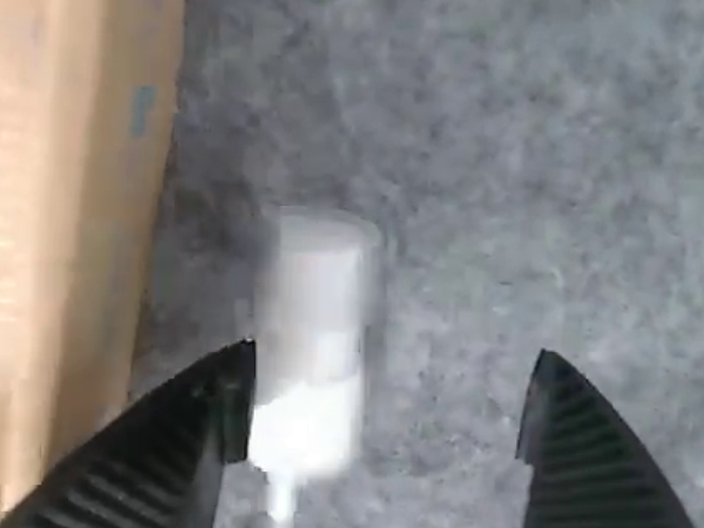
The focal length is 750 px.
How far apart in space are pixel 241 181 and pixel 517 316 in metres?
0.05

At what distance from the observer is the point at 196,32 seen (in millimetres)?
111

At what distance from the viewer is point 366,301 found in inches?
4.99

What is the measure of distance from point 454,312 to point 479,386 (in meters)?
0.01

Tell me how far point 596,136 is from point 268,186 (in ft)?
0.17

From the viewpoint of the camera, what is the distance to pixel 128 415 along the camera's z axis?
0.10 m

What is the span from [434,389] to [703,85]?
65 millimetres

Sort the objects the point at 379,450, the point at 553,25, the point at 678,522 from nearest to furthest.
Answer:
the point at 678,522 → the point at 553,25 → the point at 379,450

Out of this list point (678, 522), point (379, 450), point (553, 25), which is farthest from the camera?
point (379, 450)

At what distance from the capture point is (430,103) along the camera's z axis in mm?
114

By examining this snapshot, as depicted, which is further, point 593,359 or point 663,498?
point 593,359

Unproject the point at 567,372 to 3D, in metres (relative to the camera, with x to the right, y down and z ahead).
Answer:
(0.035, 0.018, 0.125)

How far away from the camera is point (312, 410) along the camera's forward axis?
12.0 cm

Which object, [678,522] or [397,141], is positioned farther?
[397,141]

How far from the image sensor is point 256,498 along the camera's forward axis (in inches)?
5.65

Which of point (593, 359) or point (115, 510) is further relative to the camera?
point (593, 359)

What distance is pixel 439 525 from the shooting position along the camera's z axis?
14.6 centimetres

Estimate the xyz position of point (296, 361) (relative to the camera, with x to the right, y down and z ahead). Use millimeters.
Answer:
(-9, 15, 116)

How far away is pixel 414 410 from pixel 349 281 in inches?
1.35

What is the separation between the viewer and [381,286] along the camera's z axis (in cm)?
12.6

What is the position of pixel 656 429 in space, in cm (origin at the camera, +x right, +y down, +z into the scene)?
(5.4, 2.9, 13.6)

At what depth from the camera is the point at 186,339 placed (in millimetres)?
130
